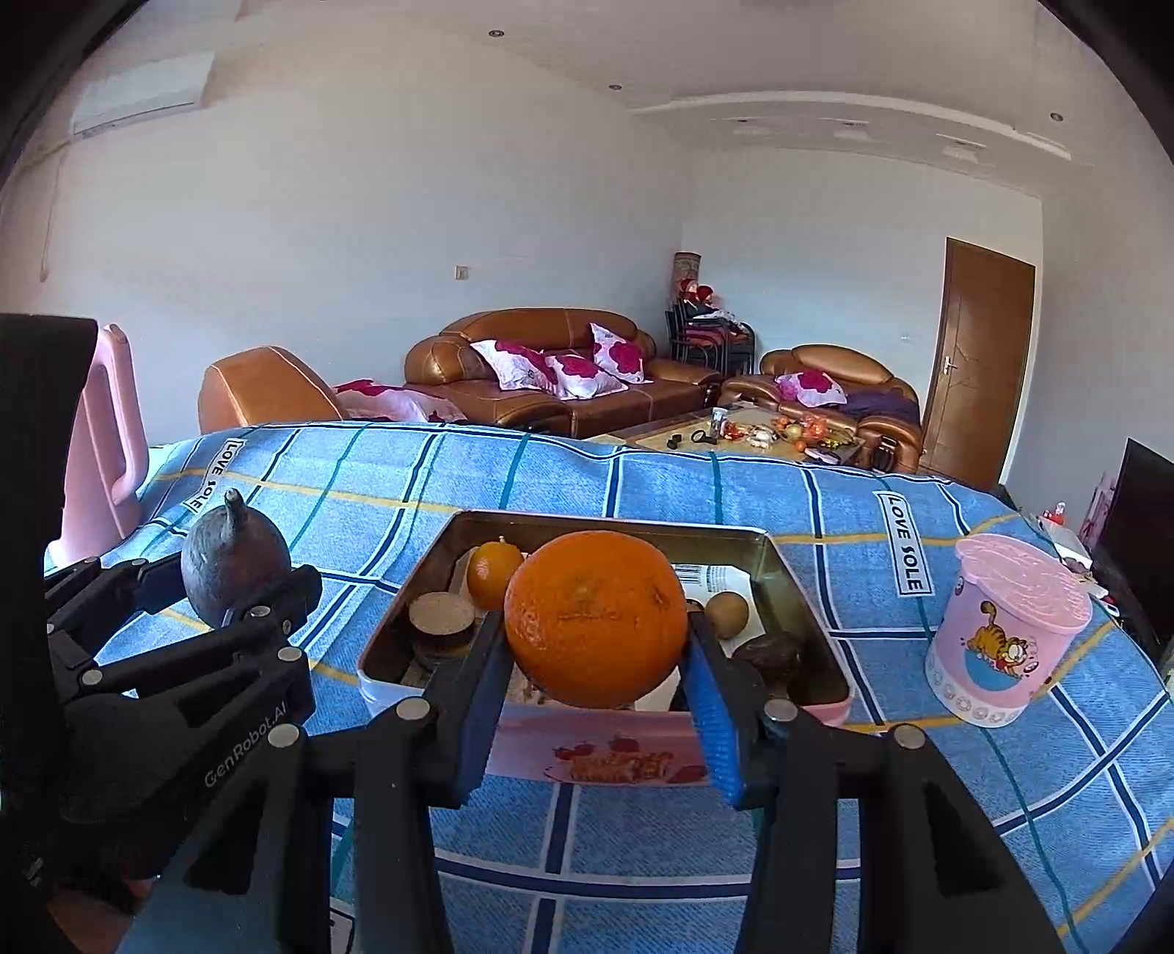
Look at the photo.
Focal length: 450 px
Prompt: Could you estimate how far the pink tin box at (560, 743) is from the camera, in cm?
Response: 14.9

Prompt: At what distance from the camera does the blue checked cloth appear, in cm?
Response: 12.3

Prompt: Planning a pinch grasp on the large orange at (596, 614): how wide is it, in cm?
Response: 4.3

Prompt: What depth would a depth sensor at the camera report for the large orange at (596, 614), in cm?
Response: 9.7

